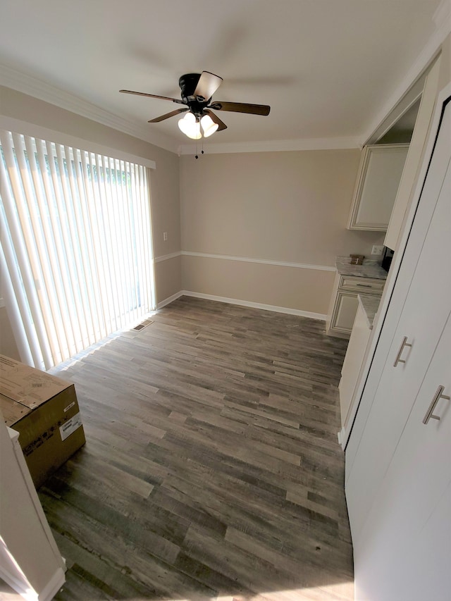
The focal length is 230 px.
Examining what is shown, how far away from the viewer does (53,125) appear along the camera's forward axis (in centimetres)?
203

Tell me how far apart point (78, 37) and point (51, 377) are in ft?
6.77

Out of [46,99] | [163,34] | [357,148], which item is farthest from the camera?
[357,148]

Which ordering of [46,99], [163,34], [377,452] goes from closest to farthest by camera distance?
[377,452]
[163,34]
[46,99]

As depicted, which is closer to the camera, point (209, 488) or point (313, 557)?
point (313, 557)

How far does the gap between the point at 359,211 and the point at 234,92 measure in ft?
6.51

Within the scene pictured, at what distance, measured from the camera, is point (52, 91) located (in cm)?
195

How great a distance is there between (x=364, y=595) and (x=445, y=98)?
6.70 ft

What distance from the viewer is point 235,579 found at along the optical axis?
109 cm

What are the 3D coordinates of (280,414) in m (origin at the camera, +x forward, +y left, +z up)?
(1.98, -0.46, -0.96)

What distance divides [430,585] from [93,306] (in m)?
3.01

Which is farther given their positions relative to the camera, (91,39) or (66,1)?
(91,39)

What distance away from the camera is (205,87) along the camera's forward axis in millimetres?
1487

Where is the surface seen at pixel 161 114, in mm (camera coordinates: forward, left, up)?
(2484, 677, 1974)

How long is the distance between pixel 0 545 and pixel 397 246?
2091mm

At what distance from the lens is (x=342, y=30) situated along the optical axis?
1238mm

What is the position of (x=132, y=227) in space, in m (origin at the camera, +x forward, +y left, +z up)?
(3.08, 1.23, 0.96)

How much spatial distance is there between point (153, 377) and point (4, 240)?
1675 millimetres

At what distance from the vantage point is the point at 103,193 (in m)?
2.59

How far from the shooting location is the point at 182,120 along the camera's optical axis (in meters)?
1.74

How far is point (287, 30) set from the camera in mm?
1256

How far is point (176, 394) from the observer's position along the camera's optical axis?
214cm

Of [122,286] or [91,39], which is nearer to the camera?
[91,39]
